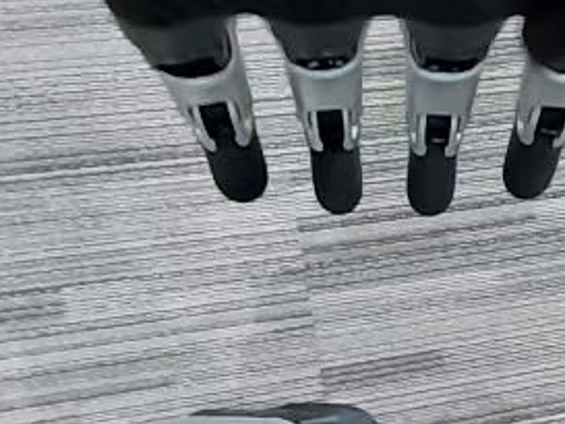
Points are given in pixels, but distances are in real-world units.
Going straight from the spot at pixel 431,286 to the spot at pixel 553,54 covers 55.4 cm.
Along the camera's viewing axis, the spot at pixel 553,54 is 7.3 cm out.
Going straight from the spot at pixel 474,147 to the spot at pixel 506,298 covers 15.1 cm.
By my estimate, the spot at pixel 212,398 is 58.7 cm from the camera.
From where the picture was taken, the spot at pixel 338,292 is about 60.7 cm away.
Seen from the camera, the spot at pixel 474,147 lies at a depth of 63.6 cm.
